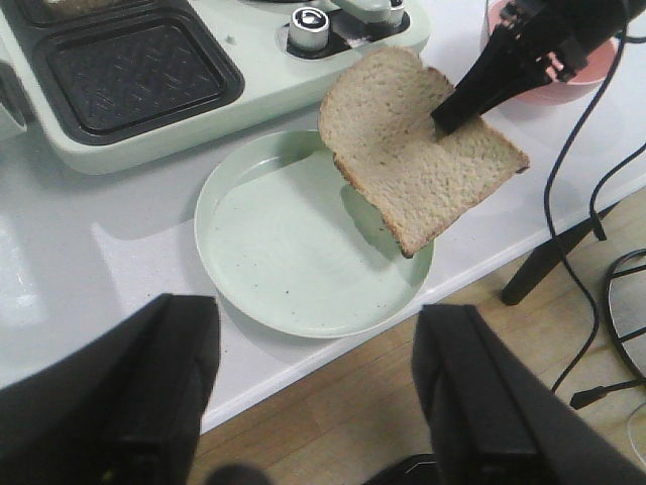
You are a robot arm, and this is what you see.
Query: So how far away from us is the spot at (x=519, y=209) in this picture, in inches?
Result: Along the camera's viewing axis, the spot at (x=519, y=209) is 17.4 in out.
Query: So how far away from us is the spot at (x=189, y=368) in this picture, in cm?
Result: The camera is separated from the spot at (x=189, y=368) by 8.9 cm.
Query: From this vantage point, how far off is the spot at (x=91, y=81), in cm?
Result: The depth of the spot at (x=91, y=81) is 37.2 cm.
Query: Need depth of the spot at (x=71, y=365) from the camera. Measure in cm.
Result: The range from the camera to the spot at (x=71, y=365) is 8.0 cm.
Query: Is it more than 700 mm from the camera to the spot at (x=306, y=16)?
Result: no
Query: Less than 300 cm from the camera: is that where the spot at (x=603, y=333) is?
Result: yes
